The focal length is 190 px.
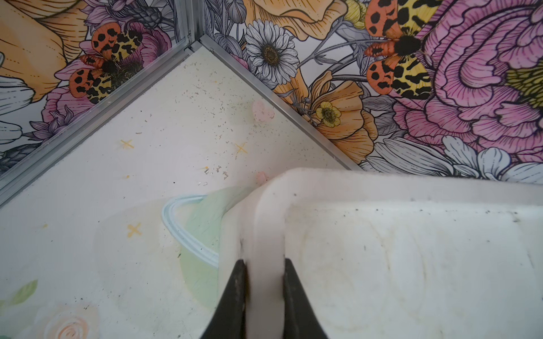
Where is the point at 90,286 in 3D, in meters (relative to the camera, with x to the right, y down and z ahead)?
(-0.246, 0.161, 0.265)

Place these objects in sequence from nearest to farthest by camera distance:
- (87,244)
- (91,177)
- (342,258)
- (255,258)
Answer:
(255,258) → (342,258) → (87,244) → (91,177)

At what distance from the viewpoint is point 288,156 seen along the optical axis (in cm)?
40.0

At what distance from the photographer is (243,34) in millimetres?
394

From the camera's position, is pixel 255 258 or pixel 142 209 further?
pixel 142 209

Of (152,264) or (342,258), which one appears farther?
(152,264)

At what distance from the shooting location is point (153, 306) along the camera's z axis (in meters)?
0.28

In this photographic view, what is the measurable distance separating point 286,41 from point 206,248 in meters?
0.37

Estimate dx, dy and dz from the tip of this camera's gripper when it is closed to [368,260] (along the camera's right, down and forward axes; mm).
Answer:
(65, 7, 26)

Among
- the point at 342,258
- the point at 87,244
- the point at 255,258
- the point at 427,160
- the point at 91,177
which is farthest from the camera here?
the point at 427,160

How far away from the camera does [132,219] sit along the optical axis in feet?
0.98

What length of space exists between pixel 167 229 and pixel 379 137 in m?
0.42

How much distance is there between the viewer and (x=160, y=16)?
36.0cm

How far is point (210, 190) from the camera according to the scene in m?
0.34

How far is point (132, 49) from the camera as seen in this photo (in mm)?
352

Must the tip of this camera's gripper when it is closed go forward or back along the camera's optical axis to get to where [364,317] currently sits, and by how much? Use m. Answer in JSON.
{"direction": "forward", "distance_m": 0.019}

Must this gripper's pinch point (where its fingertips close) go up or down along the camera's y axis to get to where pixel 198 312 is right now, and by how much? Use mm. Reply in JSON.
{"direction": "down", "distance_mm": 162}

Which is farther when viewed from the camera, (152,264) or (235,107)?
(235,107)

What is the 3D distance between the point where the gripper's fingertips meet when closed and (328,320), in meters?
0.05

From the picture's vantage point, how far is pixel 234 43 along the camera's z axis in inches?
16.65

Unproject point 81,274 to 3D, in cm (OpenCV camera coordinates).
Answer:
(-26.0, 14.5, 26.6)

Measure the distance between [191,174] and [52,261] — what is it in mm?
211

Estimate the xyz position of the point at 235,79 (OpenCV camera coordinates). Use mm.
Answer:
(-68, -174, 418)

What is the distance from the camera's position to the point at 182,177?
33.5 centimetres

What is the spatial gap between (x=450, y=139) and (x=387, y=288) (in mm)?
303

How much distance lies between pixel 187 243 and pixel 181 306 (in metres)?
0.09
